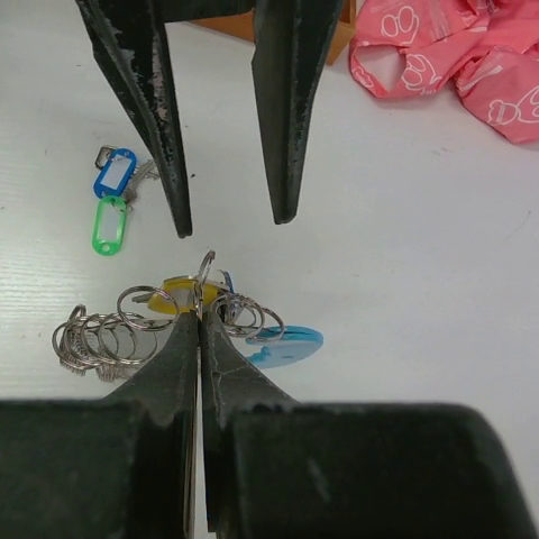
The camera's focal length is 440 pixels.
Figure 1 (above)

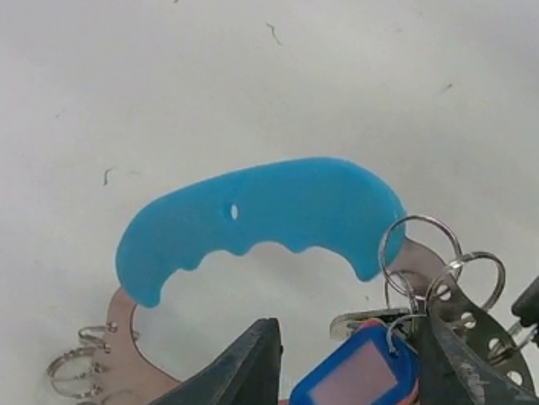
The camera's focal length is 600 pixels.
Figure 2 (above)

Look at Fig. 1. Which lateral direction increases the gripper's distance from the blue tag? right
